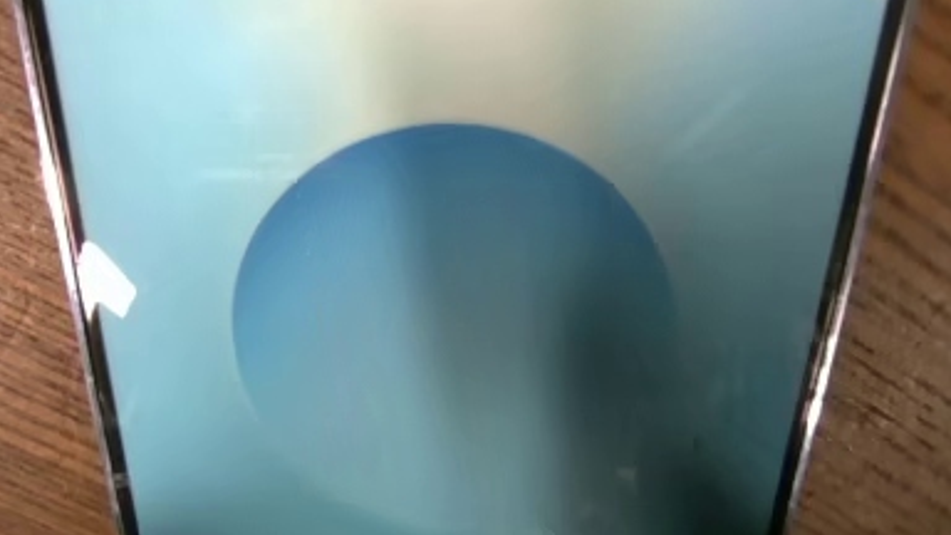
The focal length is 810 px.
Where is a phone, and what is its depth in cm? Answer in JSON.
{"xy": [459, 105], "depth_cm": 7.2}
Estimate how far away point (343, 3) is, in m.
0.069
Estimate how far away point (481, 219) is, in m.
0.075
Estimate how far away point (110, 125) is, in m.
0.072
